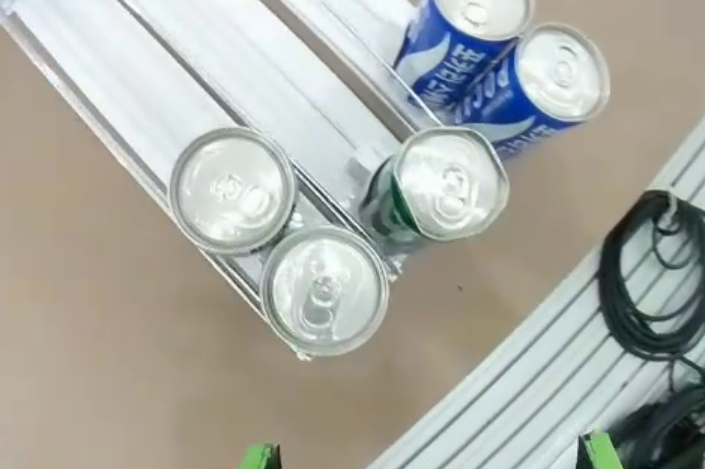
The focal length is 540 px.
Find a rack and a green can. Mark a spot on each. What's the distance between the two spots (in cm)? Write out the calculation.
Rack: pixel (167, 39), depth ≈ 34.4 cm
Green can: pixel (441, 190), depth ≈ 23.1 cm
Offset across the image ≈ 22.2 cm
Depth offset = 34.4 - 23.1 = 11.3 cm
Total distance = √(offset across the image² + depth offset²) = √(22.2² + 11.3²) = 24.9 cm
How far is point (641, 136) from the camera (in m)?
0.385
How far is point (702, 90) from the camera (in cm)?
38.7
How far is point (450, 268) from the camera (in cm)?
38.1
